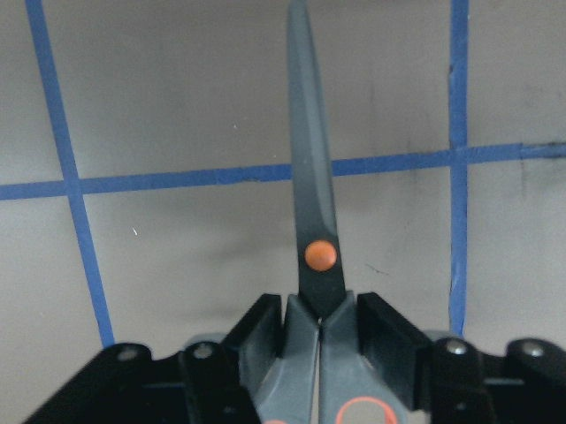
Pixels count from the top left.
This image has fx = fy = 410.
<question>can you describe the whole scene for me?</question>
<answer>a gripper at the bottom of the view has its two grey fingertips together at the end of a long, dark, tapered strip with an orange dot on it. behind it is a pale grey surface crossed by blue lines that form a grid.</answer>
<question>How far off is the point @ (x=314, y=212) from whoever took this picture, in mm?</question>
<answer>141 mm.</answer>
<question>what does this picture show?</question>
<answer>it shows a gripper's fingers at the end of a dark, tapered strip with an orange dot, over a pale surface marked with blue lines.</answer>
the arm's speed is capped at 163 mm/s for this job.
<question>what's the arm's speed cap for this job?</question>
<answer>163 mm/s</answer>
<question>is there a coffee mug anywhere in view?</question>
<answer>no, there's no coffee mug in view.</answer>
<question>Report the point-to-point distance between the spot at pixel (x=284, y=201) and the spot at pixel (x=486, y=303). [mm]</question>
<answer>151 mm.</answer>
